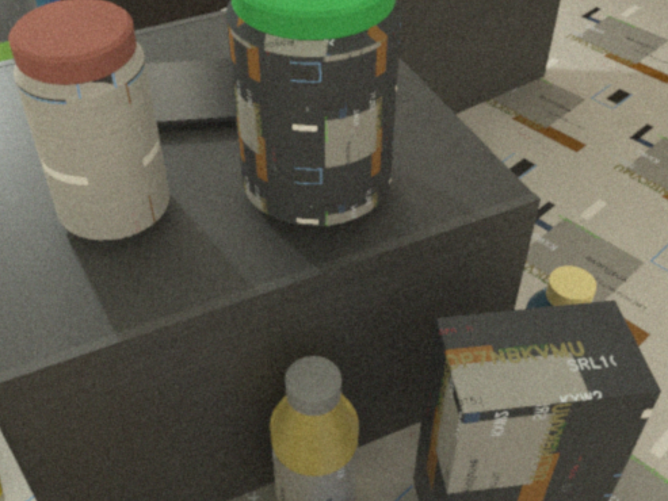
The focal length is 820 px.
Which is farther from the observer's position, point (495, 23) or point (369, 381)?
point (495, 23)

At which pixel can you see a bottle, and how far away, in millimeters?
[313,448], 452 millimeters

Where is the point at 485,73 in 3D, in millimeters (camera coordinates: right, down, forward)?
(154, -179, 837)

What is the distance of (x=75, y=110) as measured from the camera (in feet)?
1.259

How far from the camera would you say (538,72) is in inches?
34.96

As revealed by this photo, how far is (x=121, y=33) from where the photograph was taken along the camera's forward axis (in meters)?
0.383

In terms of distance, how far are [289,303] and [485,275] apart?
0.134 meters

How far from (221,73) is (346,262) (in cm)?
18.9

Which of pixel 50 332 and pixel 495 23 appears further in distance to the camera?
pixel 495 23

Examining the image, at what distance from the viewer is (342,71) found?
1.262 feet

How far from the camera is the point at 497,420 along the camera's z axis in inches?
15.99

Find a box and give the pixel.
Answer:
(527, 428)

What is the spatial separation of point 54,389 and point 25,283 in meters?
0.062

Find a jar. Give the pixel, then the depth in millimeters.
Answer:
(315, 77), 385 millimeters

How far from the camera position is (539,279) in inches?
27.14

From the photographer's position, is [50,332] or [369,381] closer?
[50,332]

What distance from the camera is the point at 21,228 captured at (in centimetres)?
45.9

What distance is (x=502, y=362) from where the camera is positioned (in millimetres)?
418

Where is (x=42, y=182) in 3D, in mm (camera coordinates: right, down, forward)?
(-174, -41, 487)

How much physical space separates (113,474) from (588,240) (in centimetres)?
45.1
